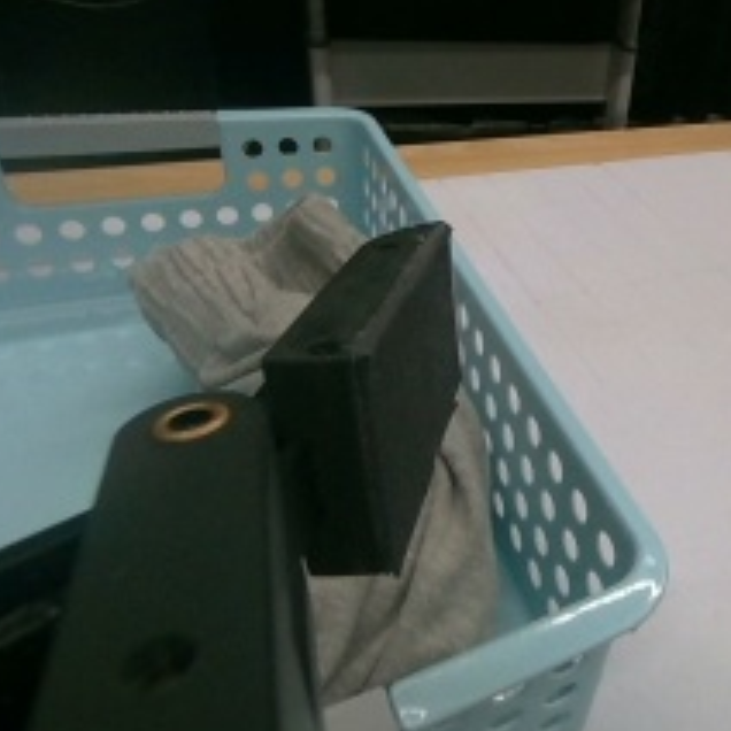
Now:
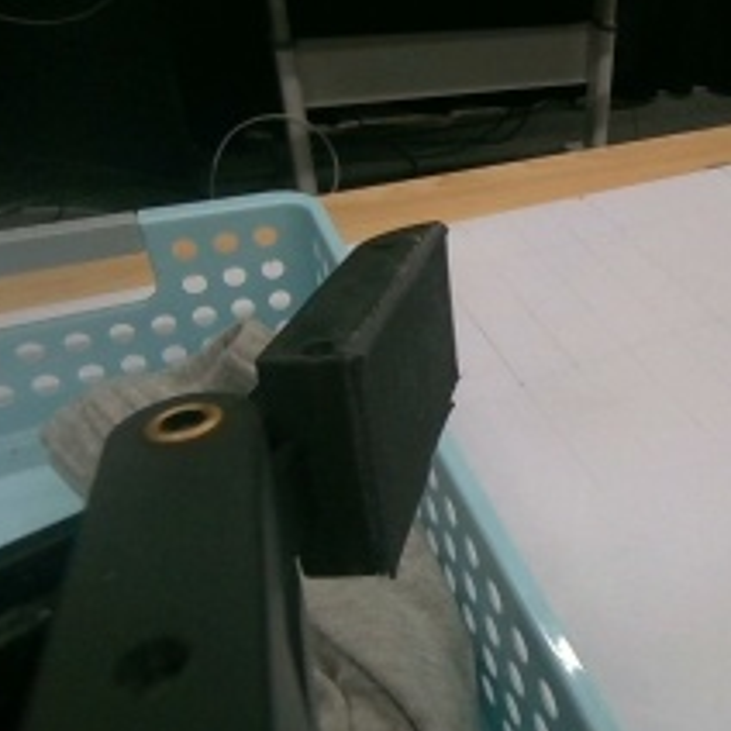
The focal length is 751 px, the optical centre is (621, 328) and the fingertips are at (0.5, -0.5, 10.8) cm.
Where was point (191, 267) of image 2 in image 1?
[256, 165]
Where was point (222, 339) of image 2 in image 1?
[284, 212]
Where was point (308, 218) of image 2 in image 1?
[363, 132]
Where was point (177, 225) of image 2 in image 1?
[249, 126]
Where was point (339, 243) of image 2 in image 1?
[395, 155]
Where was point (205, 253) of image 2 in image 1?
[270, 154]
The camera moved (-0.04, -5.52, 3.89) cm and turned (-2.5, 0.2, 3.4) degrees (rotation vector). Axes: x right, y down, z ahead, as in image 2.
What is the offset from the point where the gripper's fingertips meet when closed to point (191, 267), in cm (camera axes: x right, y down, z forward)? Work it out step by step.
In image 1: (256, 165)
Lens distortion: small
Without the rotation = (256, 165) rotated by (2.5, -0.2, -3.4) degrees = (239, 152)
Disparity in y = 152 - 267 = -115 px
Pixels from centre = 152 - 328 = -176 px
Depth = (focal length * move down - pixels from centre * move ahead) / disparity = (751 * (-5.52) - (-176) * 3.89) / (-115) = (-4145.52 - (-684.64)) / (-115) = -3460.88 / (-115) = 30.1 cm
Right of the camera ≈ -17.4 cm
Down from the camera ≈ -2.5 cm
Offset = (right, down, depth) - fingertips = (-17.4, -2.5, 30.1) - (0.5, -0.5, 10.8) = (-17.9, -2.0, 19.3) cm
Between the fingers? no
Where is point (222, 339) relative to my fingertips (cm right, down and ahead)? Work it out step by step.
In image 1: (284, 212)
Lens distortion: small
Without the rotation = (284, 212) rotated by (2.5, -0.2, -3.4) degrees = (271, 199)
Disparity in y = 199 - 339 = -140 px
Pixels from centre = 199 - 328 = -129 px
Depth = (focal length * move down - pixels from centre * move ahead) / disparity = (751 * (-5.52) - (-129) * 3.89) / (-140) = (-4145.52 - (-501.81)) / (-140) = -3643.71 / (-140) = 26.0 cm
Right of the camera = (x - centre x) * depth / focal length = (222 - 621) * 26.0 / 751 = -13.8 cm
Down from the camera = (y - centre y) * depth / focal length = (339 - 328) * 26.0 / 751 = 0.4 cm
Offset = (right, down, depth) - fingertips = (-13.8, 0.4, 26.0) - (0.5, -0.5, 10.8) = (-14.3, 0.9, 15.2) cm
Between the fingers? no
